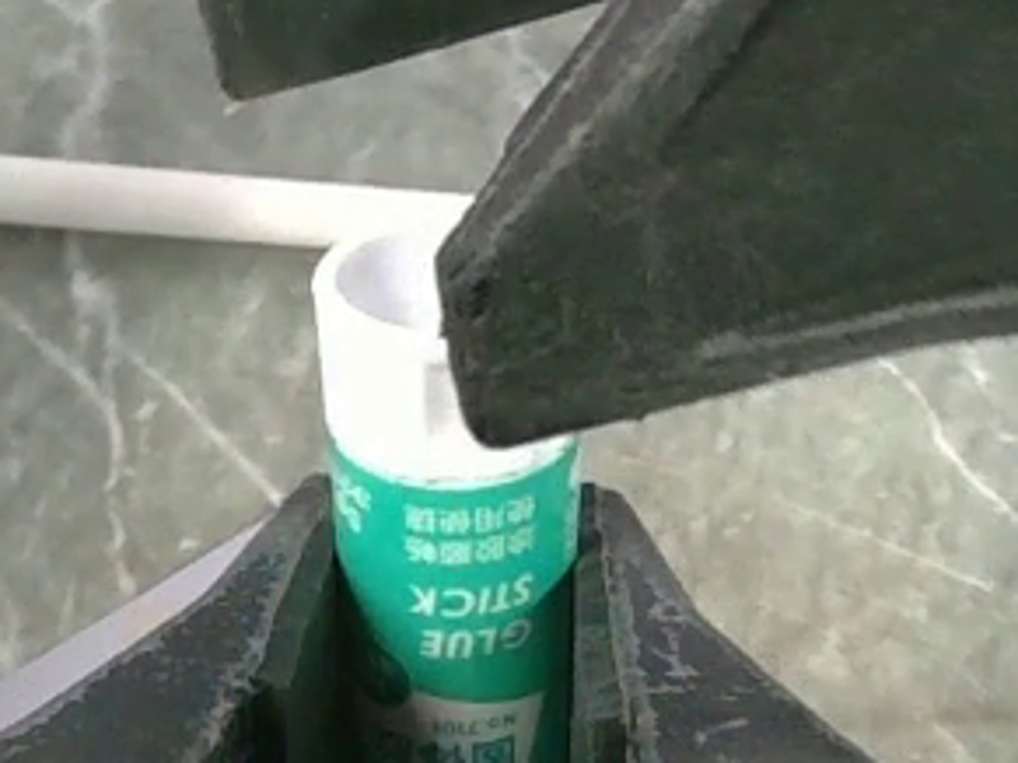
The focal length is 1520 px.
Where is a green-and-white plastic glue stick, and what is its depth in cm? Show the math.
Location: (453, 694)
Edges: (351, 598), (568, 585)
Size in the image = sqrt((568 - 351)^2 + (598 - 585)^2) = 217 px
Physical size ≈ 1.7 cm
Depth = focal length * physical size / size in the image = 1520 * 1.7 / 217 = 11.9 cm
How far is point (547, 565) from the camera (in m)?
0.116
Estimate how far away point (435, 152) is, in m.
0.631
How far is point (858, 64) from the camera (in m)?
0.082
